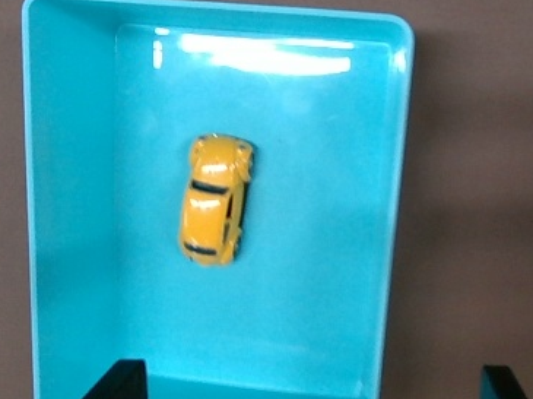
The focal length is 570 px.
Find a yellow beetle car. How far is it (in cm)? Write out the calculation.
Pixel: (213, 200)
Edges: (205, 265), (224, 136)
Size in the image = √((224 − 205)² + (265 − 136)²) = 130 px
True size ≈ 10.3 cm
Depth = focal length × true size / size in the image = 570 × 10.3 / 130 = 45.2 cm
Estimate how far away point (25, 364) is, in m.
0.490
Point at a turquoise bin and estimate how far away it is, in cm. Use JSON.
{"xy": [67, 265], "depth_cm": 40.4}
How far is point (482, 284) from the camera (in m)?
0.451
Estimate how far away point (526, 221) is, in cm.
44.1
